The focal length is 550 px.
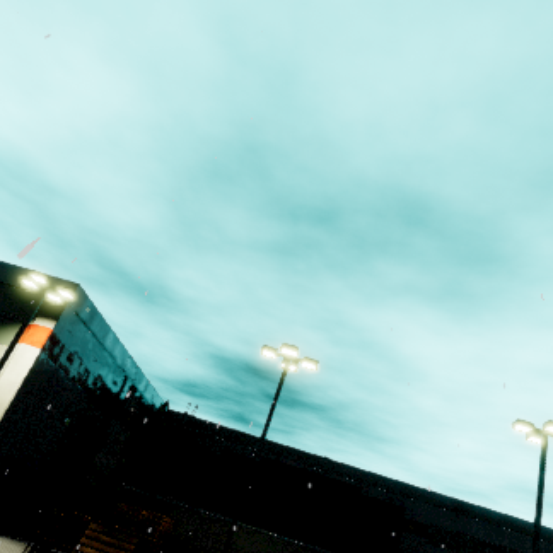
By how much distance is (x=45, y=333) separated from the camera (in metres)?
25.7

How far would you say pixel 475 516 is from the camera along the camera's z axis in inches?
1623

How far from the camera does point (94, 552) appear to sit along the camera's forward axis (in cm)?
2044

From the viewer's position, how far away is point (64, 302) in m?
26.4

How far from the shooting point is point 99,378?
3247 centimetres

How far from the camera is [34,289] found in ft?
87.8

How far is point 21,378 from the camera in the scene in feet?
81.0
